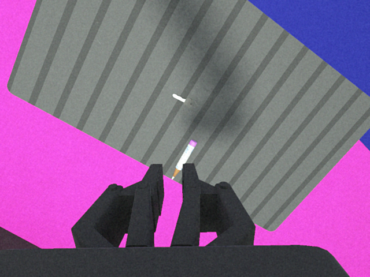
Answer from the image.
Projected onto the approach axis, the distance from the fingertips to the key comes to 11.2in.
Before approaching the key, the arm must first move 0.3in right and 0.4in up.
Relative to the jaws, the side-to-side position of the marker is 0.2in right.
The gripper's remaining advance to be level with the marker is 10.7in.
